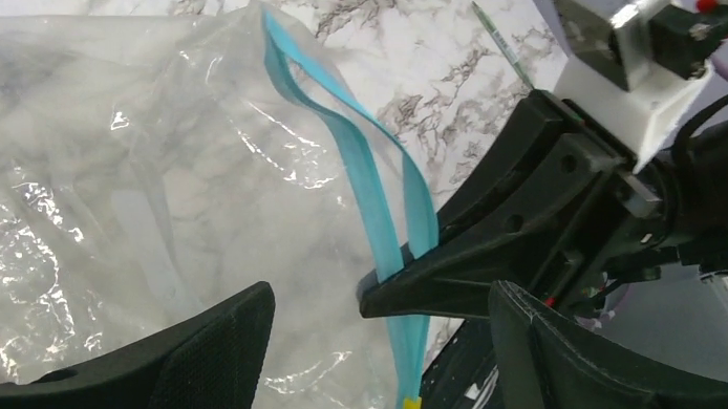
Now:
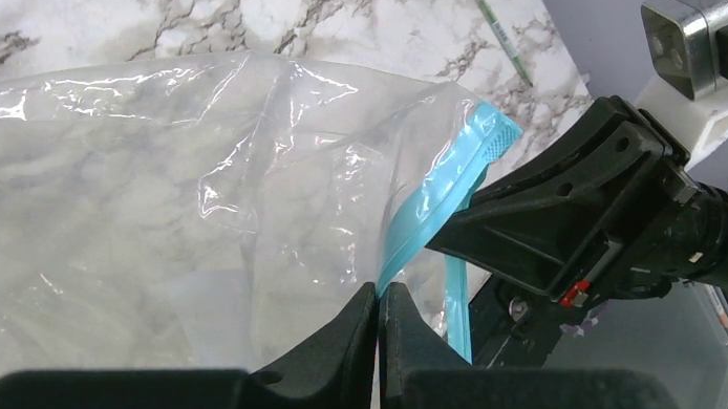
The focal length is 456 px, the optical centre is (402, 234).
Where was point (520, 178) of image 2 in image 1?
moved
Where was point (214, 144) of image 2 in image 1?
[237, 143]
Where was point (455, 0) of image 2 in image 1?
[456, 12]
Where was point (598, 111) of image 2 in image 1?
moved
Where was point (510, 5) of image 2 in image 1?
[508, 16]
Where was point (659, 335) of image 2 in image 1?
[679, 330]
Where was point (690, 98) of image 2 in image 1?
moved
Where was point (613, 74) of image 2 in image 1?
hidden
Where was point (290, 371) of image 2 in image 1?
on the gripper
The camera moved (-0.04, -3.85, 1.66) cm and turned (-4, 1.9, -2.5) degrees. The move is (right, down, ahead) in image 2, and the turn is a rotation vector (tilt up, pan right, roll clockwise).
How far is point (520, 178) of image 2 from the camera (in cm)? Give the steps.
In image 1: it moved, so can't triangulate
Depth by eye ≈ 24.5 cm
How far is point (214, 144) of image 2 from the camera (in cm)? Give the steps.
In image 1: (237, 143)
Lens distortion: small
With the camera's turn undone = (237, 143) rotated by (4, -1.9, 2.5) degrees = (222, 100)
Shift in y = 100 − 144 = -44 px
Pixels from centre = 100 − 234 = -134 px
Depth = (focal length × move down − pixels from centre × move ahead) / shift = (456 × (-3.85) − (-134) × 1.66) / (-44) = (-1755.6 − (-222.44)) / (-44) = -1533.16 / (-44) = 34.8 cm
